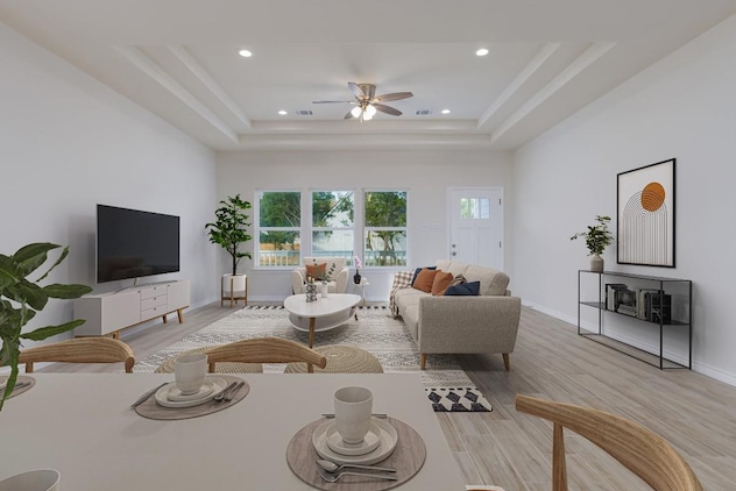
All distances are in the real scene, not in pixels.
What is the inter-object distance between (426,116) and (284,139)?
245cm

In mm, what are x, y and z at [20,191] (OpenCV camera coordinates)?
(-2880, -450, 2964)

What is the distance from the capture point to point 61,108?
11.0 feet

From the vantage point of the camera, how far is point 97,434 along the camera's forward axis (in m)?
0.73

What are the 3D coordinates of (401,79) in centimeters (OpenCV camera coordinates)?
(41, -205, 443)

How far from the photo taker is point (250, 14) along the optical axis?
2.71 meters

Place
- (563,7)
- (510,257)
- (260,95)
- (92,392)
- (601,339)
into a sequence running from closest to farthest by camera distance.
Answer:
(92,392) → (563,7) → (601,339) → (260,95) → (510,257)

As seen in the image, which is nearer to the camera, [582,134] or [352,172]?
[582,134]

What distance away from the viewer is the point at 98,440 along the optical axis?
2.33ft

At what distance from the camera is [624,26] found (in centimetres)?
286

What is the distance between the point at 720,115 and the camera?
2.89m

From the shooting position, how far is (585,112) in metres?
4.56

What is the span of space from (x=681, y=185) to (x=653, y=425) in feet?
7.27

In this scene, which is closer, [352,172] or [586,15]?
[586,15]

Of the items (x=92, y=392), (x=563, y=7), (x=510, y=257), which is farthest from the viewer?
(x=510, y=257)

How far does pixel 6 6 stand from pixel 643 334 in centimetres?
611

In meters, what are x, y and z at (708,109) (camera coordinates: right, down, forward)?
(2.82, -1.12, 2.98)

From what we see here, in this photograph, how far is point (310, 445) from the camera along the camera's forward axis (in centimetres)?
70

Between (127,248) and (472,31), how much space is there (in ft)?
13.4

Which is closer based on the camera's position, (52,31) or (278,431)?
(278,431)

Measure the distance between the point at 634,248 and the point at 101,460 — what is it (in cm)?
452

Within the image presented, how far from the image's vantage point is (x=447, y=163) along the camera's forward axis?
6.68 meters

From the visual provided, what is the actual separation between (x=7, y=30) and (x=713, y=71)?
5.69 metres
